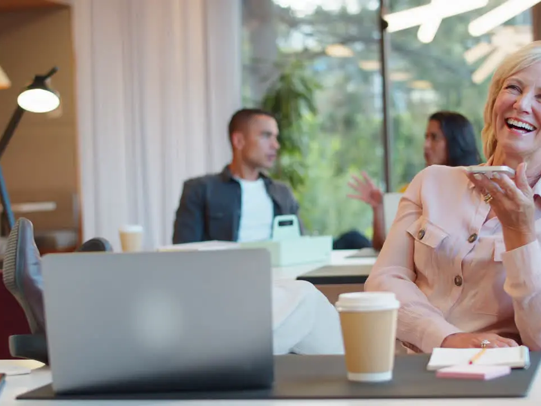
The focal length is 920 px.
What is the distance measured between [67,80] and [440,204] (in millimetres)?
5013

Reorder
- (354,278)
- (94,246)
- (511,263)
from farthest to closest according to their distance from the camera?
(354,278) > (94,246) > (511,263)

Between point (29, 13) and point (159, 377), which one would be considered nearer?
point (159, 377)

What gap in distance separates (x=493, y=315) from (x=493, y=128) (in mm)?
447

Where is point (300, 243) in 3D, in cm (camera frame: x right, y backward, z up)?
(11, -336, -15)

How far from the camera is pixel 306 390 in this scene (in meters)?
1.20

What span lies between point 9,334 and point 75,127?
14.0 feet

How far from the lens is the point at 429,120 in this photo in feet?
15.2

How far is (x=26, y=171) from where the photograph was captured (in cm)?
673

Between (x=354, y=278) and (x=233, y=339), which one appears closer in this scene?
(x=233, y=339)

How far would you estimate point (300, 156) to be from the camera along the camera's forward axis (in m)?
7.15

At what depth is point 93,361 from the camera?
1.20 meters

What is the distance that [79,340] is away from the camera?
118 centimetres

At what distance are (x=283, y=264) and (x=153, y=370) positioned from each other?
2.12 meters

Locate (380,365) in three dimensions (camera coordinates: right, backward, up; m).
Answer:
(0.15, -1.22, -0.22)

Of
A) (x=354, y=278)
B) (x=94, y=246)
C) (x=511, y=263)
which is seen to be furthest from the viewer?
(x=354, y=278)

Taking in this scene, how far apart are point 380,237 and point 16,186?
3.76m

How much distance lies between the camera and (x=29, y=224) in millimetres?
1519

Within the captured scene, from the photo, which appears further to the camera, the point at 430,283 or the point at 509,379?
the point at 430,283

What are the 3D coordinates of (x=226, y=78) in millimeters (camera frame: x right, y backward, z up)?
(-334, -7029, 954)

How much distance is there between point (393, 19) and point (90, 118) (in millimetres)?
3416

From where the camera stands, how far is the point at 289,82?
23.2ft

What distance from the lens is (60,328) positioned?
1182 mm
